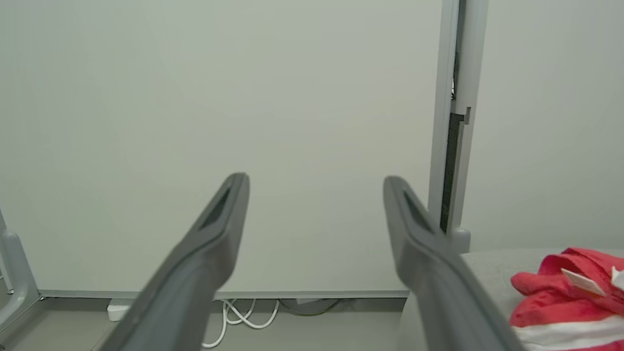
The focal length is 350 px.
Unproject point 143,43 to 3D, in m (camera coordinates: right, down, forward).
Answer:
(-0.315, -0.247, 0.636)

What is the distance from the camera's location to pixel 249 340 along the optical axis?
788 mm

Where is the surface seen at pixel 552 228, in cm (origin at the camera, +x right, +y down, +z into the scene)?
(51.8, 11.4, 72.4)

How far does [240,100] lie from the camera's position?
665 millimetres

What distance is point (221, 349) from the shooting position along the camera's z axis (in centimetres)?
76.4

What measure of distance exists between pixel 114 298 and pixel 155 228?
261mm

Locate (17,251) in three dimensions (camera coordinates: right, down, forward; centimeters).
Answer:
(-70.6, 18.2, 81.3)

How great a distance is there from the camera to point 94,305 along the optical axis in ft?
2.992

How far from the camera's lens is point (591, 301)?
0.879 ft

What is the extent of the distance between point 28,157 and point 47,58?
22.5 cm

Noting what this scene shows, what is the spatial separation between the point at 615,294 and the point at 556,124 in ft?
1.601

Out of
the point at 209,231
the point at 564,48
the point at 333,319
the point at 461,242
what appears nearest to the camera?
the point at 209,231

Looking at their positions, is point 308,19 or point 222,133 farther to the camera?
point 222,133

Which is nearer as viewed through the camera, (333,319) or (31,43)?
(31,43)

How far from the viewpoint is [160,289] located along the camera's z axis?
0.070 metres

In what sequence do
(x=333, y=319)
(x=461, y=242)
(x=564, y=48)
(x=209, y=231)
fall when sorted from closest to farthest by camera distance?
(x=209, y=231) → (x=564, y=48) → (x=461, y=242) → (x=333, y=319)

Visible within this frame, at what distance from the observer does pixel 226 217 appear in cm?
9.0

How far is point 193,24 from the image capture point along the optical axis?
62.1 centimetres

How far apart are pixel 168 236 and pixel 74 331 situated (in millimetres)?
348

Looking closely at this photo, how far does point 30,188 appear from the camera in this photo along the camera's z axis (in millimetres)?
758

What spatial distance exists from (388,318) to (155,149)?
0.657 m

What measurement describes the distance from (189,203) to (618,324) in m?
0.709
